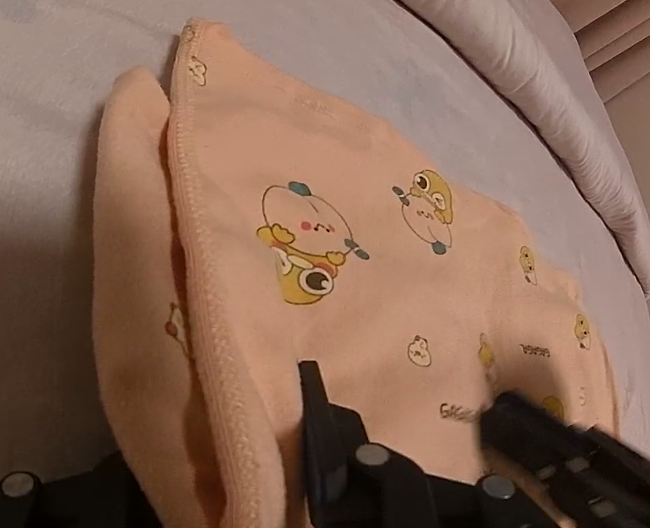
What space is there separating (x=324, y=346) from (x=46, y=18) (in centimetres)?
13.9

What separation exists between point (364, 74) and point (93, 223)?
0.17 meters

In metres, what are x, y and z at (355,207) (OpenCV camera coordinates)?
(0.011, -0.020, 0.146)

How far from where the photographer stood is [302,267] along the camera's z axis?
116 mm

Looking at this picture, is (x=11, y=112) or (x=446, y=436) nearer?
(x=11, y=112)

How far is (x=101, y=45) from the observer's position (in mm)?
112

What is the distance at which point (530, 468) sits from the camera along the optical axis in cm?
13.8

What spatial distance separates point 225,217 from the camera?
102 millimetres

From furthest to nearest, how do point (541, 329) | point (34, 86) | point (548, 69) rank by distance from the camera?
1. point (548, 69)
2. point (541, 329)
3. point (34, 86)

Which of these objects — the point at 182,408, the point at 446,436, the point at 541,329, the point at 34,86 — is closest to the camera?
the point at 182,408

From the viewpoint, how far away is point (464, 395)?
0.14 meters

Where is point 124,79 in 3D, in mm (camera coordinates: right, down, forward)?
(-59, -57, 109)

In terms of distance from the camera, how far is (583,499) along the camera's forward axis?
0.11 meters

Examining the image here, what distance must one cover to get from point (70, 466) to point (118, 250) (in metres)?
0.05

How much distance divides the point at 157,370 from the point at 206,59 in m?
0.11

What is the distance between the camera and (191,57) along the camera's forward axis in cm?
12.6

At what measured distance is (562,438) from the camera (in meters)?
0.14

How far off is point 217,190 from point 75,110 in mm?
50

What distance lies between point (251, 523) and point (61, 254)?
0.07 meters

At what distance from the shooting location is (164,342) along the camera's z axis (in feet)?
0.24

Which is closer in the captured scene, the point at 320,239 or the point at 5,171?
the point at 5,171

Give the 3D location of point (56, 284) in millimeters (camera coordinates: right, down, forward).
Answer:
(-62, 5, 83)
